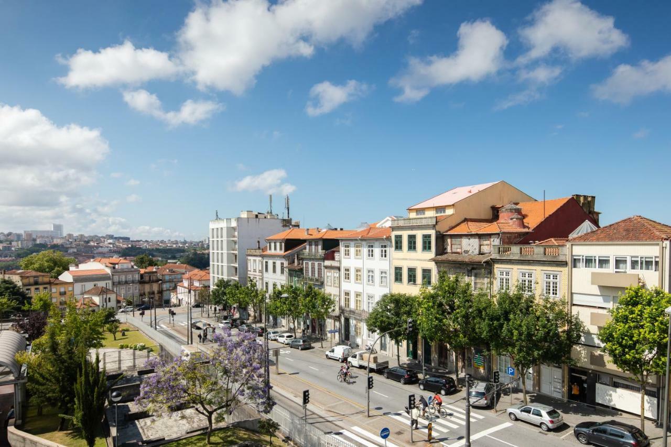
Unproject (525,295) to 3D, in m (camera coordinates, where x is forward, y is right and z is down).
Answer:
(34.66, 15.04, 5.73)

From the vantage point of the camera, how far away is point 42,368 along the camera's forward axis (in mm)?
29859

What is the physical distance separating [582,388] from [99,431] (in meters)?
34.3

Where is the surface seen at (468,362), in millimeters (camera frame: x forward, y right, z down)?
(39938, 12168, 12718)

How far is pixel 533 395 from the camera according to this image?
3438 cm

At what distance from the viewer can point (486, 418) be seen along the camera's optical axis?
3025 cm

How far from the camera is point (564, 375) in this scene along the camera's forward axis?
3312 cm

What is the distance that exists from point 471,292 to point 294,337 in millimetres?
27499

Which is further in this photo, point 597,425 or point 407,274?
point 407,274

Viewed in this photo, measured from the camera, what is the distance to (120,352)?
152ft

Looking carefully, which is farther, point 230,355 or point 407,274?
point 407,274

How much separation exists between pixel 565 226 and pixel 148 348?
45766 mm

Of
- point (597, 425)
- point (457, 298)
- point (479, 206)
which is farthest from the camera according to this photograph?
point (479, 206)

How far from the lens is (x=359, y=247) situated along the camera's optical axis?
53094 mm

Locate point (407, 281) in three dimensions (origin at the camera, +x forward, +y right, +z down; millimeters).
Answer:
(46562, 7609, 6188)

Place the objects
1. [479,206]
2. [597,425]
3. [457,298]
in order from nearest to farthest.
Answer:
[597,425] → [457,298] → [479,206]

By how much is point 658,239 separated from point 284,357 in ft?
120

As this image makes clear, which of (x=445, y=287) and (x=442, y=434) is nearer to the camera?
(x=442, y=434)

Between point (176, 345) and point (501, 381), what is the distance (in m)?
30.8

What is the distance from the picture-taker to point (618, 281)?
29.1m

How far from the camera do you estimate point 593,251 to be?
31094 mm

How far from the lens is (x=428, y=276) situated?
44.1m

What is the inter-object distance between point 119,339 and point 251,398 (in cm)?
4127
